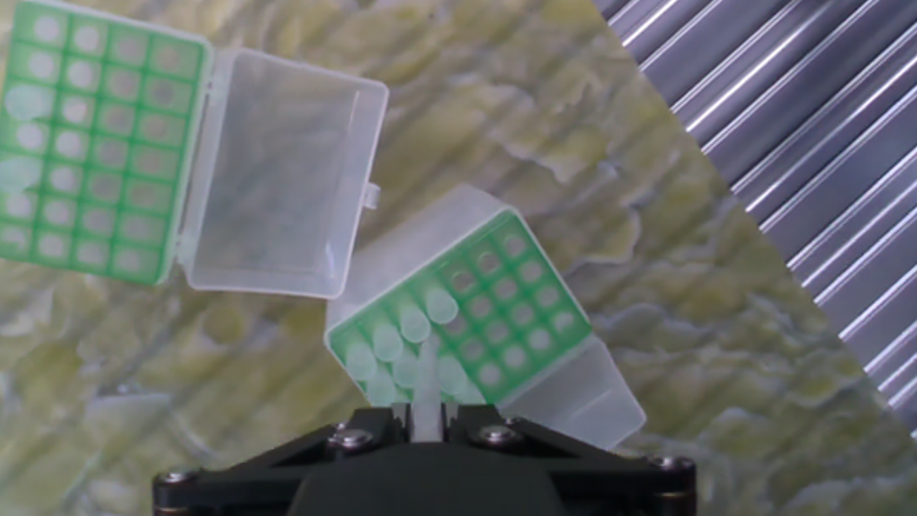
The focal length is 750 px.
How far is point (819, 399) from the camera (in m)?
0.61
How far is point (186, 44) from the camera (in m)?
0.36
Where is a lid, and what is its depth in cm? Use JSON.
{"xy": [279, 189], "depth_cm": 51.0}
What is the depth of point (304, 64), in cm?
50.2
